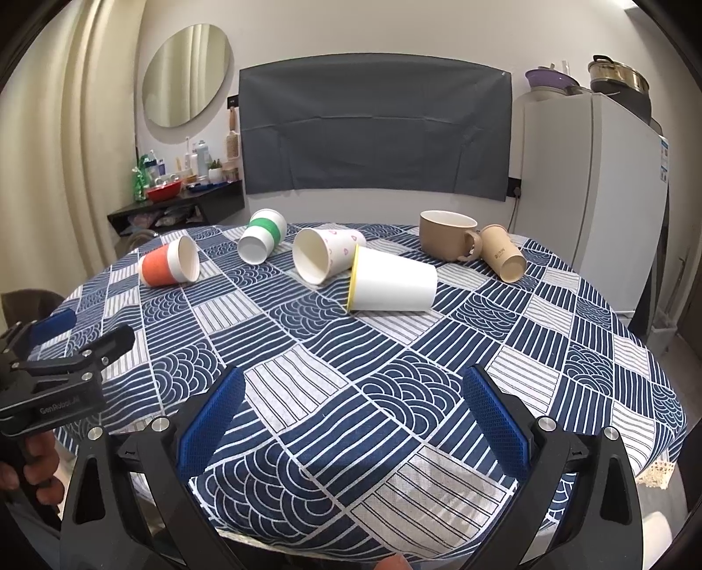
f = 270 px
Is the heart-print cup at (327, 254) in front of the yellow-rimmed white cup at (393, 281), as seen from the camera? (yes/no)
no
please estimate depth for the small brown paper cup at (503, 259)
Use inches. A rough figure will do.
~14 in
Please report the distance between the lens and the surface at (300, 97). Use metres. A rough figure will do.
~0.88 m
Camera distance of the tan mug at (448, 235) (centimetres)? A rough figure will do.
~39 cm
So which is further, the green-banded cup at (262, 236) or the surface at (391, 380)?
the green-banded cup at (262, 236)
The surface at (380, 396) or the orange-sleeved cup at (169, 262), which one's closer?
the surface at (380, 396)
